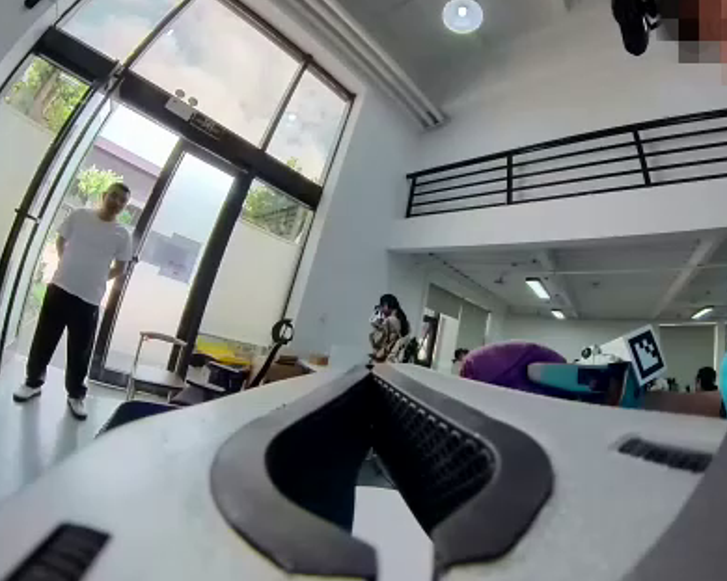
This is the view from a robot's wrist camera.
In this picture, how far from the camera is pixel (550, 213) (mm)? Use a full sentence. In this image, the depth of pixel (550, 213) is roughly 2492 mm.
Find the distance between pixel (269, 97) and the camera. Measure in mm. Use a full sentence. Pixel (269, 97) is at a depth of 2805 mm.
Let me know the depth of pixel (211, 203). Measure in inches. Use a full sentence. Pixel (211, 203) appears at a camera distance of 101.2 in.
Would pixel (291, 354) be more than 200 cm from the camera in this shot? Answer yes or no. yes
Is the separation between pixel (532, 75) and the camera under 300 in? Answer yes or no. yes
